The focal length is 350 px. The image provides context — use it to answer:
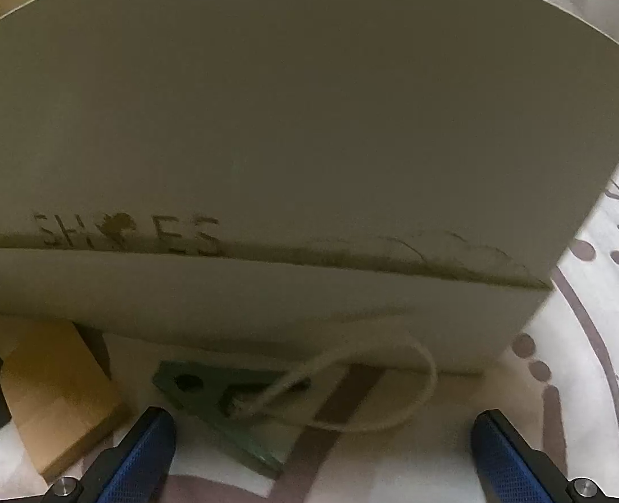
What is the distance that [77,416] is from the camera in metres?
0.087

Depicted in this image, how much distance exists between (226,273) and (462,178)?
6.3 cm

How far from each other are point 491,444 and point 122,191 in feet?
0.401

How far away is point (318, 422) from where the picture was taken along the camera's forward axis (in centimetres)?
9.9

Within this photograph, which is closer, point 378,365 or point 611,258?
point 378,365

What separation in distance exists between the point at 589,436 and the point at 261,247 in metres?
0.138

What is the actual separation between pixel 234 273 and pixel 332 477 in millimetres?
64

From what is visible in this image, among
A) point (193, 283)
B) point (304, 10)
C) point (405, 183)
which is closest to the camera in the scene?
point (304, 10)

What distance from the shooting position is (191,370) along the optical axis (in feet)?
0.347

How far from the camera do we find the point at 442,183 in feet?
0.230

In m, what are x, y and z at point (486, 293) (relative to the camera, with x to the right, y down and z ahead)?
(0.049, 0.010, 0.088)

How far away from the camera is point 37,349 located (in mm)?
105

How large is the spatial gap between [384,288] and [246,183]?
0.045 m

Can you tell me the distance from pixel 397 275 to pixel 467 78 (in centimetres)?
5.1

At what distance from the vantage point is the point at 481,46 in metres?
0.049

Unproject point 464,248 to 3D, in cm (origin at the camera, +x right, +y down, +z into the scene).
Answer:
(3.8, -0.2, 8.1)

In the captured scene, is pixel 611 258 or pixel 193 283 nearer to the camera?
pixel 193 283

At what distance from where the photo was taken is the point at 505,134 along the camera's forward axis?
0.060m

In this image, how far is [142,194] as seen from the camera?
0.078 meters

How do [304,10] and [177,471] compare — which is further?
[177,471]

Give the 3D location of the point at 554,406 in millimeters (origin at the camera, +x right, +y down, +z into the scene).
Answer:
(94, 55, 101)

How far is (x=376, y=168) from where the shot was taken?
2.74 inches

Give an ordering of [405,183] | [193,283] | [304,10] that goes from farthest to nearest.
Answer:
1. [193,283]
2. [405,183]
3. [304,10]
